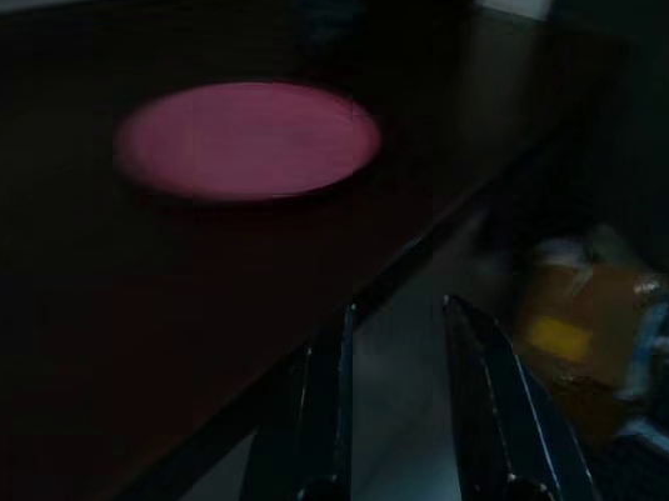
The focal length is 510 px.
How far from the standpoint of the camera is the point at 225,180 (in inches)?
15.08

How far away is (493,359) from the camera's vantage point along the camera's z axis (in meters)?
0.082

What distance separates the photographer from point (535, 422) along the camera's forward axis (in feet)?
0.227

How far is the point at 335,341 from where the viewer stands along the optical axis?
88mm

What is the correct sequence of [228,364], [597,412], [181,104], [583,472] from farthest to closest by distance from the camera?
[597,412]
[181,104]
[228,364]
[583,472]

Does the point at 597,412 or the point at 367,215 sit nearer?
the point at 367,215

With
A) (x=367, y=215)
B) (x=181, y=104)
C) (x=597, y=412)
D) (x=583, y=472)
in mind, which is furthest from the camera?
(x=597, y=412)

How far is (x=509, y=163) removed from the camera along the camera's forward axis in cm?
44.2

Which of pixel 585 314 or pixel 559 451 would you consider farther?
pixel 585 314

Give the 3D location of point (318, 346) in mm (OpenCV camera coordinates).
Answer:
(-3, 17, 88)

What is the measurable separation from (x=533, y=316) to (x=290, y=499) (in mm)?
904

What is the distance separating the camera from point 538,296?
90.0 centimetres

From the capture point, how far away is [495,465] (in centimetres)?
6.7

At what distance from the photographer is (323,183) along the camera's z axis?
0.386m

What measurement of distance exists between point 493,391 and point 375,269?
237 mm

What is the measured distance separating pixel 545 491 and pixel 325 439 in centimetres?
2.9

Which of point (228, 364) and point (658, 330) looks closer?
point (228, 364)

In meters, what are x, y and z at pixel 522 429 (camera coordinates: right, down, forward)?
(0.026, 0.025, 0.068)

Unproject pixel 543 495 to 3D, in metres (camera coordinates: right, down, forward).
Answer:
(0.026, 0.030, 0.060)

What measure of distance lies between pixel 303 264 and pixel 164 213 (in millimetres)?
110

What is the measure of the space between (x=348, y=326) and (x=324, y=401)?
0.081 ft

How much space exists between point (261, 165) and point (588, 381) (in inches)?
27.54

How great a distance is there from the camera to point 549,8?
90.8 cm
